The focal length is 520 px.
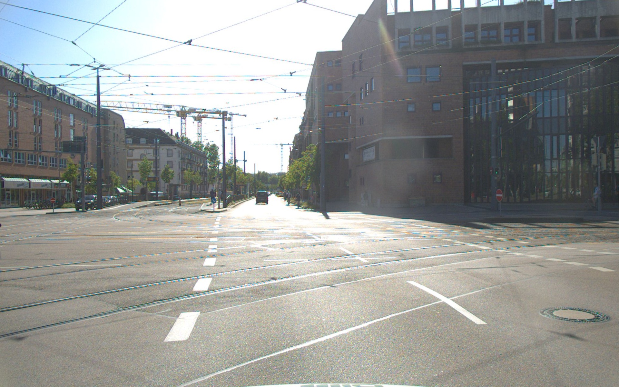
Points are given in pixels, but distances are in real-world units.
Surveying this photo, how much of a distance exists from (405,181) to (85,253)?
39.3 m

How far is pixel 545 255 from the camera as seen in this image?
39.3ft

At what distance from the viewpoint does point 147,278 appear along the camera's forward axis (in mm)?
9976

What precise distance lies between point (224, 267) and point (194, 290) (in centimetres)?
252

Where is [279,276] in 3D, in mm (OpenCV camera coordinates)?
(-687, 1590, 10041)

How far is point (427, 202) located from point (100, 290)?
44014 mm

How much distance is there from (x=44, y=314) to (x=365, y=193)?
47.0 m

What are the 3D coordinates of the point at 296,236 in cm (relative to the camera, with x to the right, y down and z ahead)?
(-63, 157, 1848)

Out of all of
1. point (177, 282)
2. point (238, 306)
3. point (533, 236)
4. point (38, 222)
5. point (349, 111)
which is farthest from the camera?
point (349, 111)

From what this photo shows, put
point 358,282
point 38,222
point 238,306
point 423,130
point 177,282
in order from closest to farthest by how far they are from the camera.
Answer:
point 238,306
point 358,282
point 177,282
point 38,222
point 423,130

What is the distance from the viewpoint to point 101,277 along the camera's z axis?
10.2 metres

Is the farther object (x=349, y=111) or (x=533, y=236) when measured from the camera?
(x=349, y=111)

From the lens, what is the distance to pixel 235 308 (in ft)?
23.4

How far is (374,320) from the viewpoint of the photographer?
629cm

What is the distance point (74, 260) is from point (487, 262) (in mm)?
10063

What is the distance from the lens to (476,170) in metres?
49.7

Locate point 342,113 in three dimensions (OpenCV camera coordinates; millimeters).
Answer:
(4157, -10765, 76683)

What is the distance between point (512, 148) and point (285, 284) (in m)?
43.2

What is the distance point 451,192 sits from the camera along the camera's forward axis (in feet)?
164

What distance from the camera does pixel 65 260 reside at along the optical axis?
13.3 m

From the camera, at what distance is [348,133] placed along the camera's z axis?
221 ft

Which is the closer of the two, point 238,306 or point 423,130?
point 238,306

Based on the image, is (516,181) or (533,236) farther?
(516,181)
